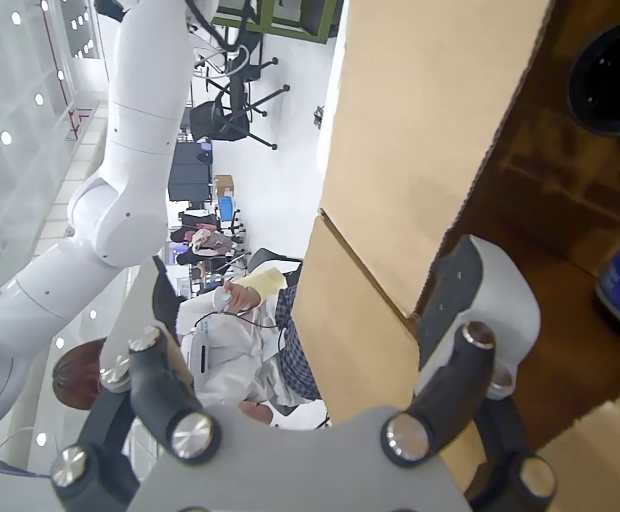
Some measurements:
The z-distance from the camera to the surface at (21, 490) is 25.4 centimeters.
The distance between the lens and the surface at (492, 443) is 7.2 centimeters.
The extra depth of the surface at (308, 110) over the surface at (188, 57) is 170.5 centimeters.
